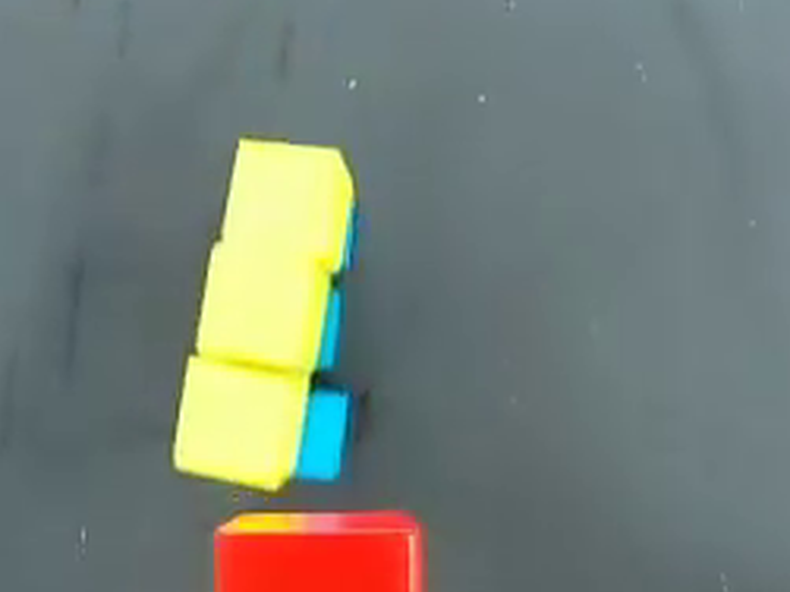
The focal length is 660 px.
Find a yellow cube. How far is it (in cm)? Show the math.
Location: (237, 410)
Edge pixels: (229, 480), (251, 366)
Size in the image = sqrt((251 - 229)^2 + (480 - 366)^2) = 116 px
Actual size: about 3.2 cm
Distance = focal length * actual size / size in the image = 660 * 3.2 / 116 = 18.2 cm
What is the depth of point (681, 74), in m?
0.246
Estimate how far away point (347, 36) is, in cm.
26.8
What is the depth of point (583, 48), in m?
0.253
